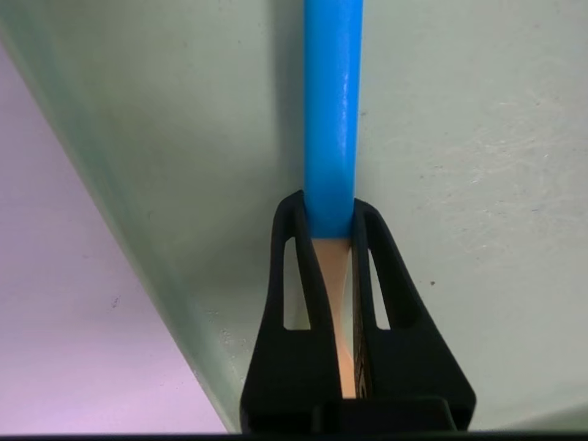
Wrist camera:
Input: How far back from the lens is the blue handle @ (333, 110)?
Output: 12.6 centimeters
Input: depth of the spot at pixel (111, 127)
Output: 11.7 centimeters
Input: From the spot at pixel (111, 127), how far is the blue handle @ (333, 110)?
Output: 6.7 centimeters
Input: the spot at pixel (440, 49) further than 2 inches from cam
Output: yes
